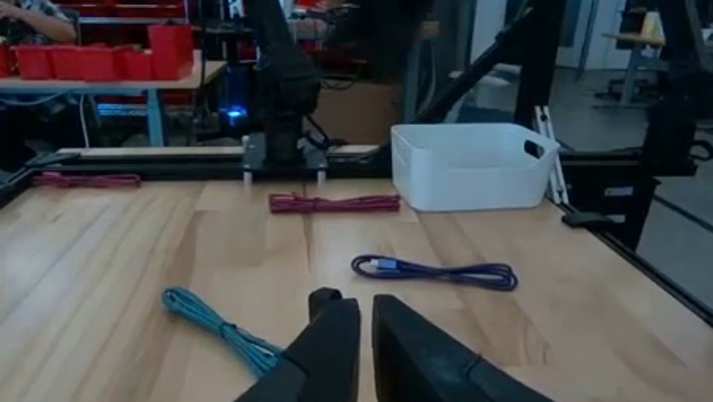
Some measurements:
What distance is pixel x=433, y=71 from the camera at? 241 centimetres
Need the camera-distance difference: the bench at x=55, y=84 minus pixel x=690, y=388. 163 centimetres
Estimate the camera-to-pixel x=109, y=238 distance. 55 centimetres
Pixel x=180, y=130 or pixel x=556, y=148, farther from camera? Pixel x=180, y=130
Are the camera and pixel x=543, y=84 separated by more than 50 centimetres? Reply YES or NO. YES
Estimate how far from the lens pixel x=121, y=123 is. 283 centimetres
